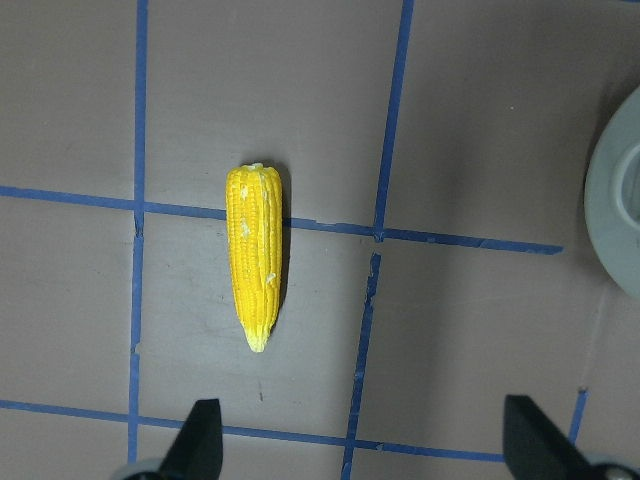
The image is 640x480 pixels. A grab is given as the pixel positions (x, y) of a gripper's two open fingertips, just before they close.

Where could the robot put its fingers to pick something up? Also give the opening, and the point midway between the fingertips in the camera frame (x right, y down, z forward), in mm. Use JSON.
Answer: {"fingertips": [[222, 259], [292, 260]], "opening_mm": 68, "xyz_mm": [-63, 17, 449]}

